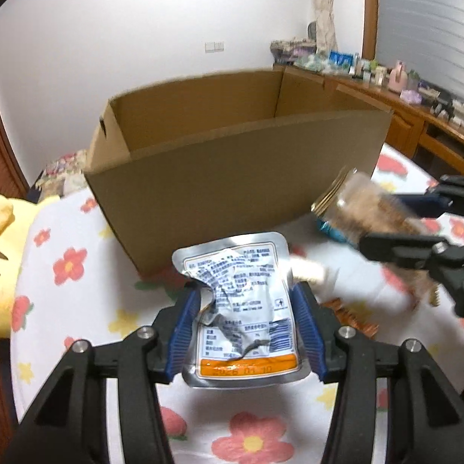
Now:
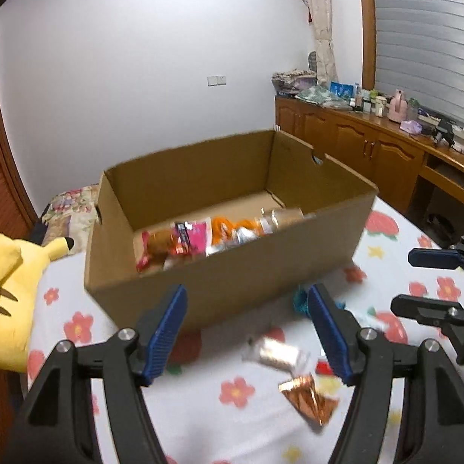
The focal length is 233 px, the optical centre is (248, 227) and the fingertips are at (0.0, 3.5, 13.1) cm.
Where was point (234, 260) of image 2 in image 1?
[246, 152]
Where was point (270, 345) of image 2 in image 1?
[294, 260]
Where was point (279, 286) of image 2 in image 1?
[293, 204]
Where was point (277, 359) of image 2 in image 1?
[303, 278]
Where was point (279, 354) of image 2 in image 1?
[304, 272]
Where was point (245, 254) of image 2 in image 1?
[257, 145]
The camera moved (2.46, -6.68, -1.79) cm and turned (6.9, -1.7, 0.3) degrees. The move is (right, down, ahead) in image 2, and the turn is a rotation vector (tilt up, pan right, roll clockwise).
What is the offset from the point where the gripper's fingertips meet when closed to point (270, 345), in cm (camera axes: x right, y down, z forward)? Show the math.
In image 1: (294, 260)
Lens distortion: too large to triangulate
Estimated depth ~ 21.9 cm
Right of the camera ~ 2.3 cm
Down from the camera ~ 12.2 cm
From the fingertips = (right, down, depth) - fingertips = (2.3, 12.2, 21.9) - (0.0, 3.5, 13.1) = (2.3, 8.7, 8.8) cm
If I closed now, would that point be between the fingertips? no
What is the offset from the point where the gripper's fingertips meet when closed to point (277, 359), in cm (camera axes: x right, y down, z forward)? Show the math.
In image 1: (303, 278)
Lens distortion: too large to triangulate
Estimated depth ~ 20.7 cm
Right of the camera ~ 2.9 cm
Down from the camera ~ 13.4 cm
From the fingertips = (right, down, depth) - fingertips = (2.9, 13.4, 20.7) - (0.0, 3.5, 13.1) = (2.9, 9.9, 7.6) cm
If I closed now, would that point be between the fingertips? no
